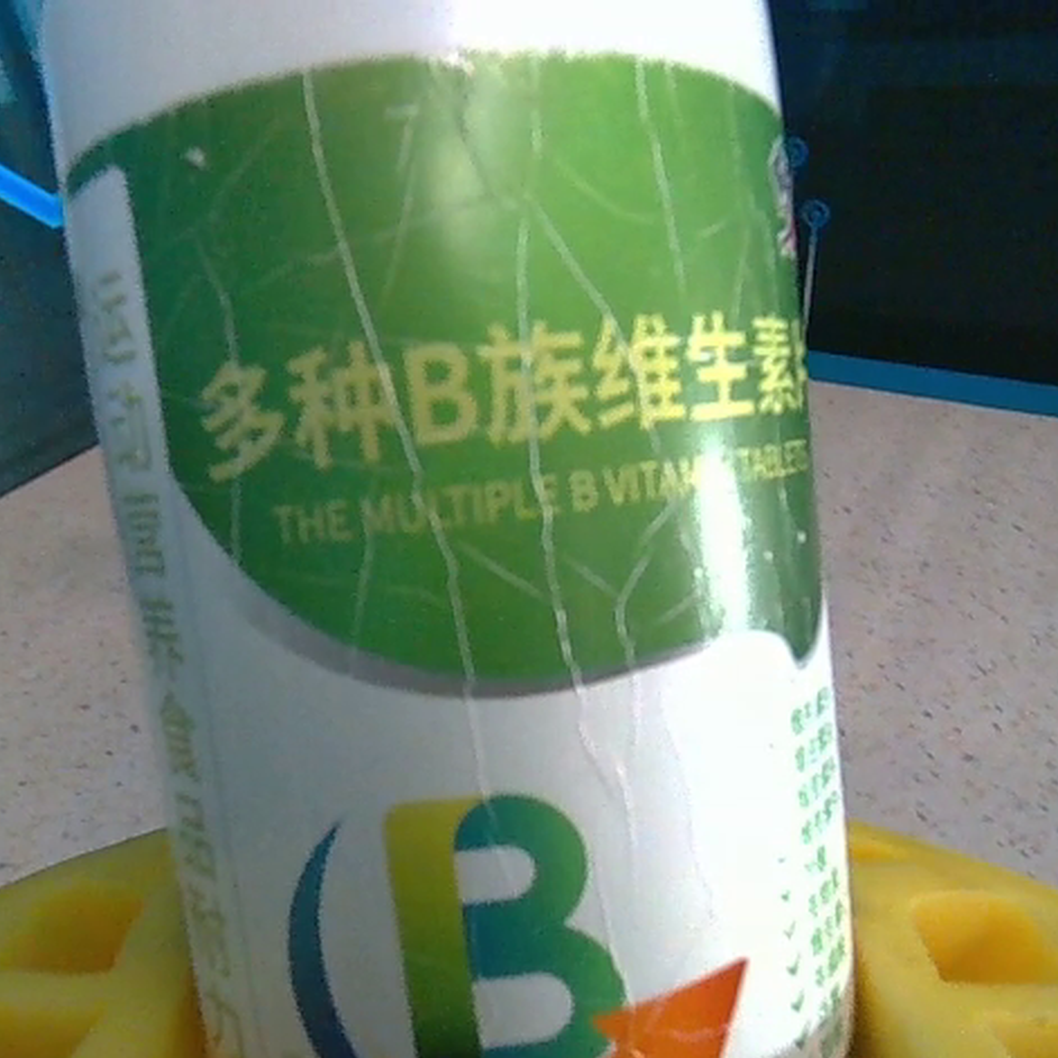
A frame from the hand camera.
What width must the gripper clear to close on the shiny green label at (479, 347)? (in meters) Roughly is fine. 0.04 m
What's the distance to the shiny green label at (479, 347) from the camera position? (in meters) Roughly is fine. 0.04 m
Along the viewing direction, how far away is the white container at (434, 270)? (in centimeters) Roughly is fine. 4 cm
